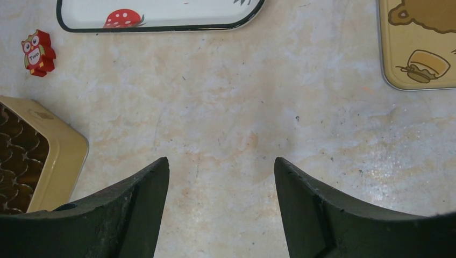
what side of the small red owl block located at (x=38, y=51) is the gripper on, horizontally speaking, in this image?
right
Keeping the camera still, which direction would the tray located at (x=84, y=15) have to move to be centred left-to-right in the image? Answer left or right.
right
